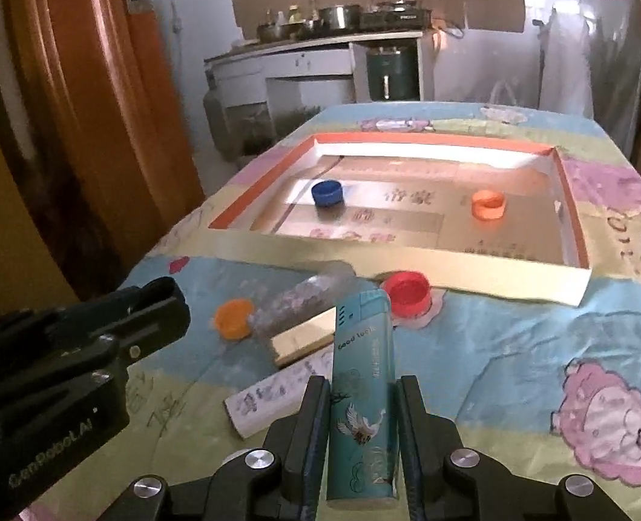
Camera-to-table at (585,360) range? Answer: 6.8 inches
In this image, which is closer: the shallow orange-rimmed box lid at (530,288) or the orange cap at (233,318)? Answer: The shallow orange-rimmed box lid
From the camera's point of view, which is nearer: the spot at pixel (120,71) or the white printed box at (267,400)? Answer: The white printed box at (267,400)
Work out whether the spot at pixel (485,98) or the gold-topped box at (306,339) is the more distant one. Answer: The spot at pixel (485,98)
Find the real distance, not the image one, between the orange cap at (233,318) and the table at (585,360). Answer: 9.0 inches
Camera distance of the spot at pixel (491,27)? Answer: 63.8 inches
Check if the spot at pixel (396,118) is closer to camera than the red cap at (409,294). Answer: No
